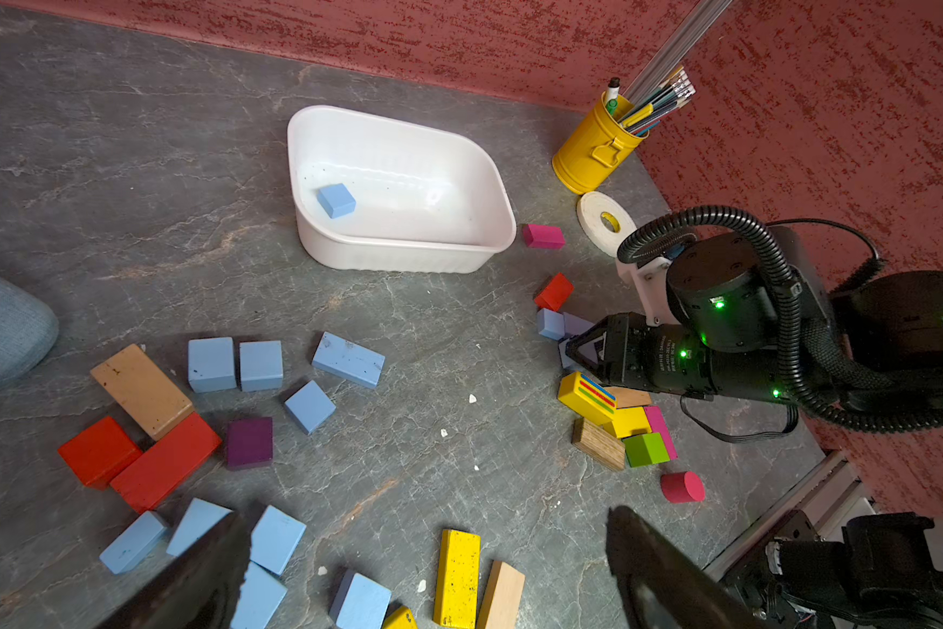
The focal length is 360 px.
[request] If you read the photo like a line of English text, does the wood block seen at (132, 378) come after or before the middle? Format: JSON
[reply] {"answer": "before"}
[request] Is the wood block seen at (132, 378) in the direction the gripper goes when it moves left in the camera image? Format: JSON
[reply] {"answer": "yes"}
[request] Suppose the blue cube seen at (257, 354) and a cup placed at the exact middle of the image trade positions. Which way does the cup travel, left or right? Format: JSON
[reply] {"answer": "left"}
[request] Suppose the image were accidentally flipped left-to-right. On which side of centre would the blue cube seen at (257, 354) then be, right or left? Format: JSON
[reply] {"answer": "right"}
